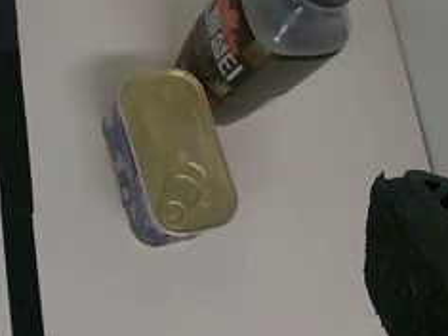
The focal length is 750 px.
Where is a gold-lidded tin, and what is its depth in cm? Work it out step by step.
Pixel: (176, 186)
Opposite edges: (141, 75), (191, 238)
Apparent span = √((191 − 141)² + (238 − 75)²) = 170 px
Physical span ≈ 10.1 cm
Depth = focal length × physical span / apparent span = 750 × 10.1 / 170 = 44.6 cm
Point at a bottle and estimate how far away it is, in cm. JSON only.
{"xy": [273, 23], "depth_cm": 39.8}
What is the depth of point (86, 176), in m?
0.469
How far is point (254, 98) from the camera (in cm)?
45.7
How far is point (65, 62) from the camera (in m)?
0.492
